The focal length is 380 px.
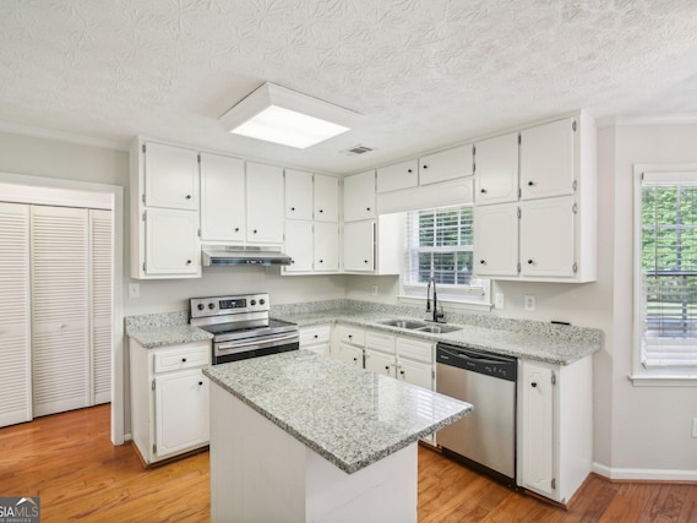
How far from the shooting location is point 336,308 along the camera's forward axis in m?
4.48

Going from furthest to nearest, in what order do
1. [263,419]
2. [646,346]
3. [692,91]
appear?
[646,346]
[692,91]
[263,419]

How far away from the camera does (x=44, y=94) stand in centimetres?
218

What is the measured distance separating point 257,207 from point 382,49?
7.13 feet

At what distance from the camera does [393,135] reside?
2.85 m

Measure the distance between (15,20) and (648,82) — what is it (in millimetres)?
2950

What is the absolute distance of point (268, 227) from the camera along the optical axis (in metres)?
3.63

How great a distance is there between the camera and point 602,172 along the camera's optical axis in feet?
8.49

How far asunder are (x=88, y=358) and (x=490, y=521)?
385cm

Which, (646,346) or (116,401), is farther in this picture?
(116,401)

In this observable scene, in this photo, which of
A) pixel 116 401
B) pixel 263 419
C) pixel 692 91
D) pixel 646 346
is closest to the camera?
pixel 263 419

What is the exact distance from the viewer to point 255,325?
3.51 meters

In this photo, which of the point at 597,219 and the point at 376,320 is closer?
the point at 597,219

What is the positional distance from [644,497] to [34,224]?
5.19m

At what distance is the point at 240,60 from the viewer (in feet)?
5.81

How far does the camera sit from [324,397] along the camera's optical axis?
5.05 ft

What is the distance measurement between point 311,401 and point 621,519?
2048 mm

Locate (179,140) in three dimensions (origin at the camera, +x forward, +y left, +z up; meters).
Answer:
(2.99, 1.33, 0.95)

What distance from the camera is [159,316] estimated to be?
10.7ft

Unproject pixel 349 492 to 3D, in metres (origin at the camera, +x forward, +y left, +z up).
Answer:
(1.33, -0.01, -0.82)

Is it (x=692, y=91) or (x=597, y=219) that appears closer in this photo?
(x=692, y=91)

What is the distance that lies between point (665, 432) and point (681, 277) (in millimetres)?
1052

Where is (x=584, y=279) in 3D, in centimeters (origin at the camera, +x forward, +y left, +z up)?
(244, -154, -12)
